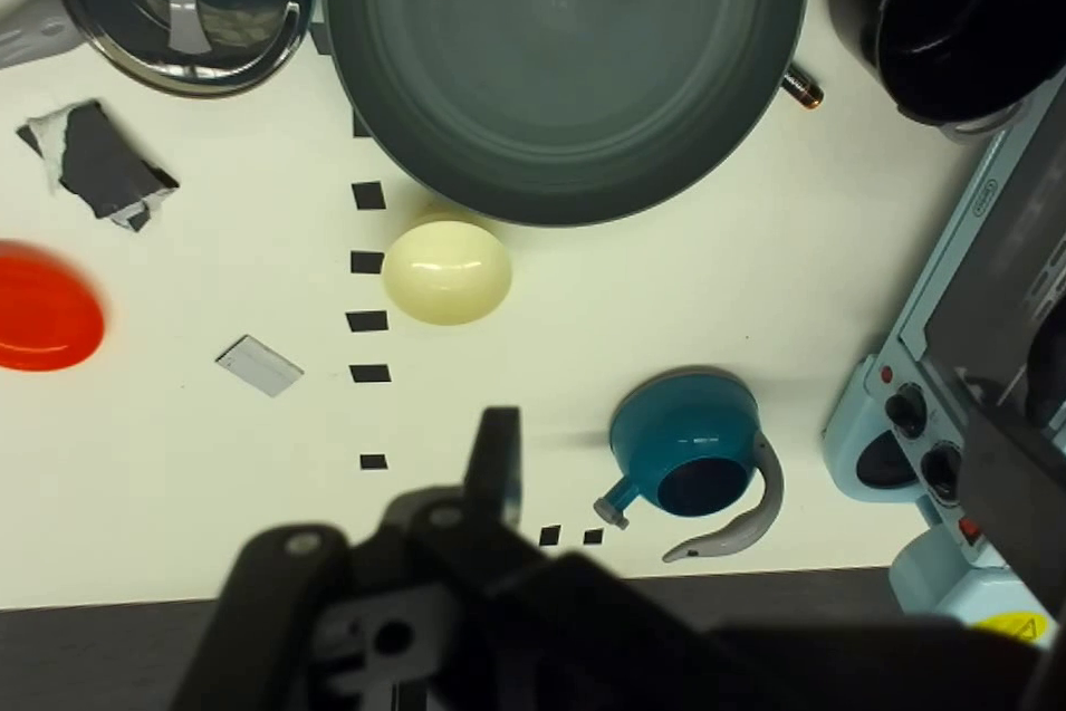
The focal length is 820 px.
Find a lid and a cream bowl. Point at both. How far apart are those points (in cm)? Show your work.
Lid: pixel (124, 8), depth ≈ 39.8 cm
Cream bowl: pixel (447, 270), depth ≈ 53.1 cm
Offset in the image plane ≈ 17.9 cm
Depth offset = 53.1 − 39.8 = 13.3 cm
Distance = √(offset in the image plane² + depth offset²) = √(17.9² + 13.3²) = 22.3 cm
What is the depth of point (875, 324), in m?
0.642
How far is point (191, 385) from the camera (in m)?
0.590
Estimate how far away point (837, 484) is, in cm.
70.1
